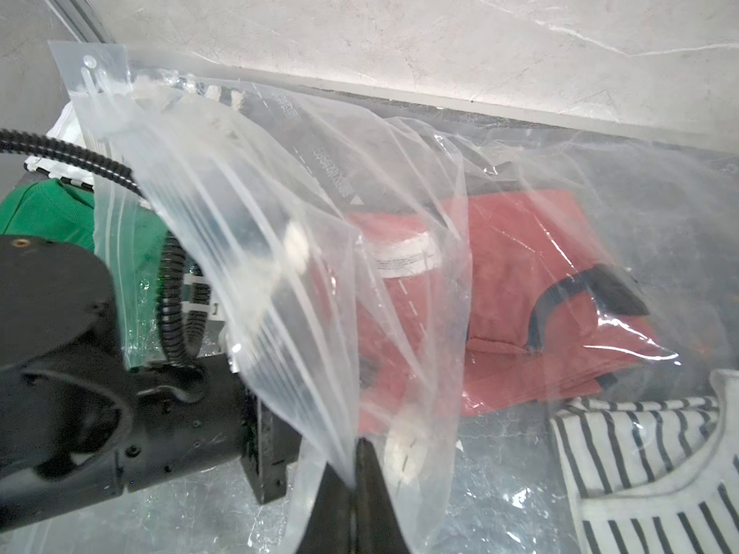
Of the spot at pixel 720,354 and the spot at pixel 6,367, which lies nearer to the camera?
the spot at pixel 6,367

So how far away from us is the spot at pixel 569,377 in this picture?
27.2cm

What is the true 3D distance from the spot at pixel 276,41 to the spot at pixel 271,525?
51.6cm

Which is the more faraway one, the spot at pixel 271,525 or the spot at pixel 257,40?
the spot at pixel 257,40

